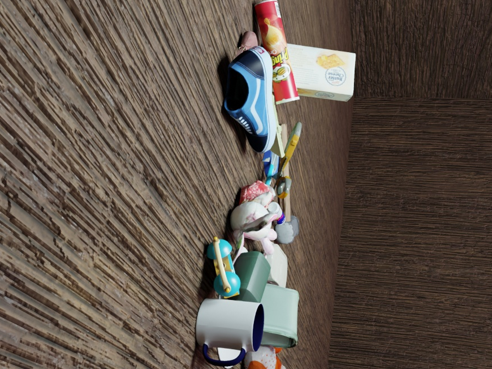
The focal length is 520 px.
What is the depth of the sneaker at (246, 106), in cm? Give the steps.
Edges: (249, 48), (259, 153)
Actual span across the line of sight ≈ 19.9 cm
Span in the image = √((259 − 249)² + (153 − 48)²) = 105 px
Depth = focal length × actual span ÷ span in the image = 520 × 19.9 ÷ 105 = 98.6 cm
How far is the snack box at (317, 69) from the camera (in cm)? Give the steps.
Edges: (289, 64), (355, 64)
Actual span across the line of sight ≈ 15.3 cm
Span in the image = 355 − 289 = 66 px
Depth = focal length × actual span ÷ span in the image = 520 × 15.3 ÷ 66 = 120.5 cm
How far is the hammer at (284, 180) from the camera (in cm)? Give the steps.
Edges: (293, 127), (289, 243)
Actual span across the line of sight ≈ 31.6 cm
Span in the image = √((293 − 289)² + (243 − 127)²) = 116 px
Depth = focal length × actual span ÷ span in the image = 520 × 31.6 ÷ 116 = 141.7 cm
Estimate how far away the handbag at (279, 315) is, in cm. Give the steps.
Edges: (279, 286), (277, 347)
Actual span across the line of sight ≈ 13.5 cm
Span in the image = √((279 − 277)² + (347 − 286)²) = 61 px
Depth = focal length × actual span ÷ span in the image = 520 × 13.5 ÷ 61 = 115.1 cm
